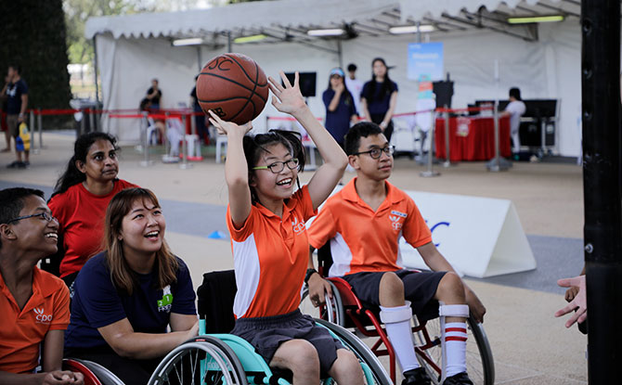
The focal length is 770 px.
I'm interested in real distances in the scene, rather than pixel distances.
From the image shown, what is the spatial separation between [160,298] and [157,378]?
473 mm

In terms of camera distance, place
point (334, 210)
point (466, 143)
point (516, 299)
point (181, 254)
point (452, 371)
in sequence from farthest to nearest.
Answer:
1. point (466, 143)
2. point (181, 254)
3. point (516, 299)
4. point (334, 210)
5. point (452, 371)

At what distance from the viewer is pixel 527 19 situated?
16.5m

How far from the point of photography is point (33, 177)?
13.5m

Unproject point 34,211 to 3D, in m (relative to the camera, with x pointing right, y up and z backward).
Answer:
(-1.06, -0.07, -2.97)

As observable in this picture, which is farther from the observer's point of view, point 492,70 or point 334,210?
point 492,70

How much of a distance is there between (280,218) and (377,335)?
3.30ft

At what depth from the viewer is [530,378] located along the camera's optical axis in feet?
13.9

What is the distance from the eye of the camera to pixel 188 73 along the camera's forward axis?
74.5 feet

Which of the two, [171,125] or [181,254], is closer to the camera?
[181,254]

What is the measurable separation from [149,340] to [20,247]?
633 millimetres

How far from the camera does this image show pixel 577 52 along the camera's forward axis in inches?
656

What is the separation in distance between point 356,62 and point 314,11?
5057 millimetres

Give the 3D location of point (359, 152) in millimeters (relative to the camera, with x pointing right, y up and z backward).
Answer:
(266, 218, -4234)

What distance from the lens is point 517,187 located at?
40.3ft

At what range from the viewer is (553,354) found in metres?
4.60

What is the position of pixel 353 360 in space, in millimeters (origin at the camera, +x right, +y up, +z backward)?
(157, -623, -2873)

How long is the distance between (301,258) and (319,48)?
17.7 meters

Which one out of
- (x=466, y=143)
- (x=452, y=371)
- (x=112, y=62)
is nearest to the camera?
(x=452, y=371)

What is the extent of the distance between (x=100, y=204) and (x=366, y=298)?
1.67 meters

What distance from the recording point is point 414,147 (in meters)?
18.0

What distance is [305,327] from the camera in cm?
302

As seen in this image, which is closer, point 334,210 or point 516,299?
point 334,210
